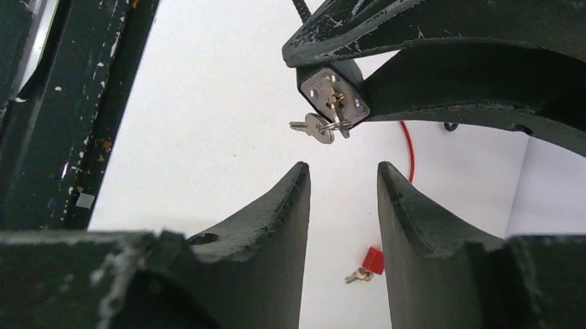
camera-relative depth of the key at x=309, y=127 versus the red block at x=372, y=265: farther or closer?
Closer
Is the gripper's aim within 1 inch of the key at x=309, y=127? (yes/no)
Yes
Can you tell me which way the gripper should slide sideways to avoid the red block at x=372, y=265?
Left
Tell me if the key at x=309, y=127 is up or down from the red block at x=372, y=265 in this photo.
Up
